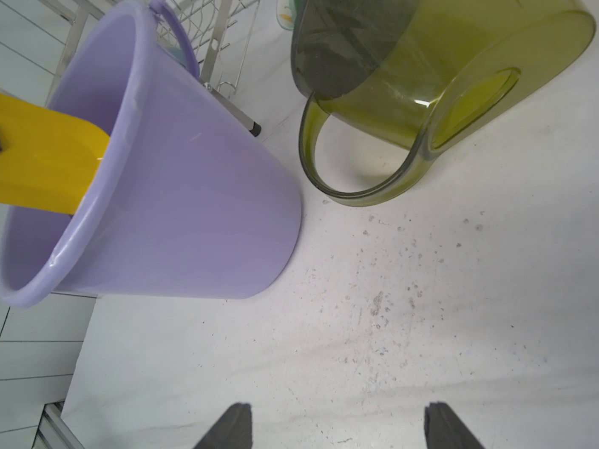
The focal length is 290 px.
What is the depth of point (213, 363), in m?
0.327
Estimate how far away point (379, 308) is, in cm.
24.1
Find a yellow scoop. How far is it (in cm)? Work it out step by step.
Location: (40, 174)
Edges: (3, 202), (33, 105)
Size in pixels = √((33 − 3)² + (202 − 105)²) = 102 px
True size ≈ 6.1 cm
Depth = focal length × true size ÷ size in pixels = 290 × 6.1 ÷ 102 = 17.3 cm
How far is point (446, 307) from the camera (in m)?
0.214
